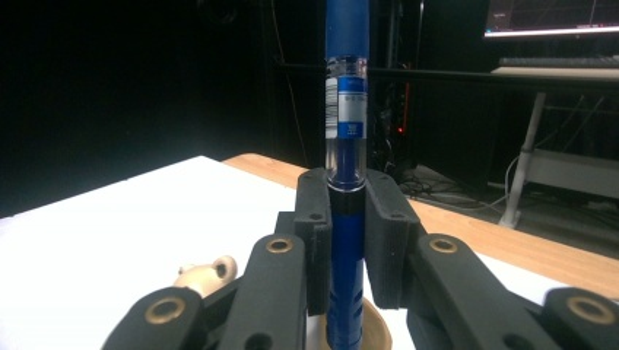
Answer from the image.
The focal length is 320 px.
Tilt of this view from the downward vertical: 67°
